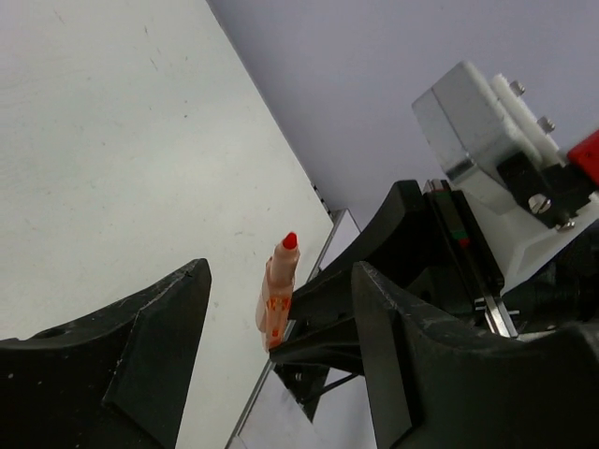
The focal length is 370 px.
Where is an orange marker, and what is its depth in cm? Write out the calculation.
Pixel: (273, 308)
Edges: (262, 287), (291, 293)
Apparent size = sqrt((291 - 262)**2 + (293 - 287)**2) = 30 px
Actual size ~ 1.4 cm
Depth = focal length * actual size / apparent size = 370 * 1.4 / 30 = 17.3 cm
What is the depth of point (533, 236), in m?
0.128
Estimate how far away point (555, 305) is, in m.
0.170
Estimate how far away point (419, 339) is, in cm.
7.1
